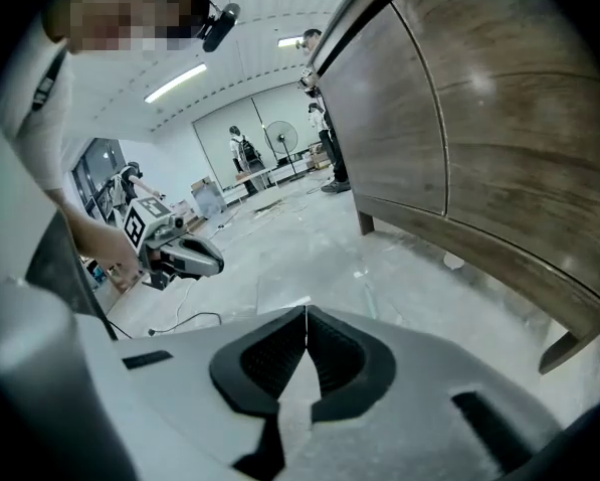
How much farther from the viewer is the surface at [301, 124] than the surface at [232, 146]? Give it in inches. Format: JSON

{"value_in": 36.5}

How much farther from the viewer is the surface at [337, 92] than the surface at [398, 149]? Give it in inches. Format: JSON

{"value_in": 2.3}

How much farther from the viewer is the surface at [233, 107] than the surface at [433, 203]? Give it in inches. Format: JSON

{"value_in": 112.0}

